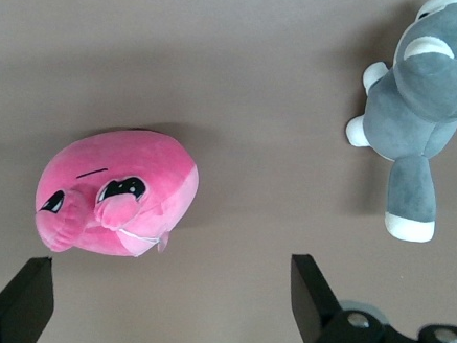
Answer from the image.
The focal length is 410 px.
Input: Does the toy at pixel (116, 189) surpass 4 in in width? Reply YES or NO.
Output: YES.
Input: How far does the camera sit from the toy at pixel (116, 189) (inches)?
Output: Approximately 14.8 in.
